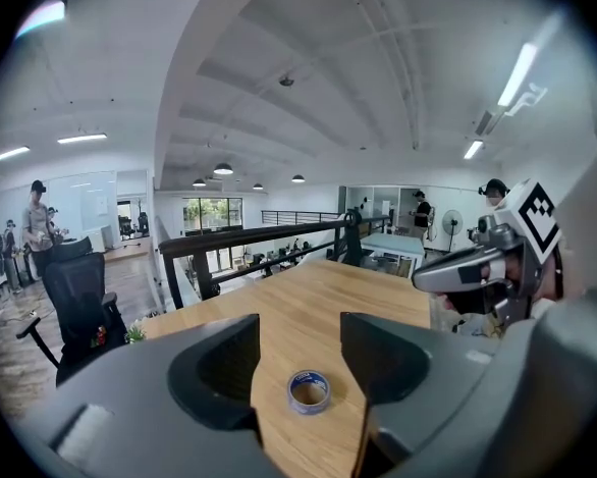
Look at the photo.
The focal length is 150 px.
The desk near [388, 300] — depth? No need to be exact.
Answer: 0.61 m from the camera.
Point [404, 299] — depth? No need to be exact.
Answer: 0.60 m from the camera.
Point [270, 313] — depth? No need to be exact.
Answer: 0.55 m from the camera.
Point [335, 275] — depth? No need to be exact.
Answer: 0.90 m from the camera.
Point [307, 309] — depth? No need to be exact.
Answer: 0.58 m from the camera.
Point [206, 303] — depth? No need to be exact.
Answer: 0.58 m from the camera.
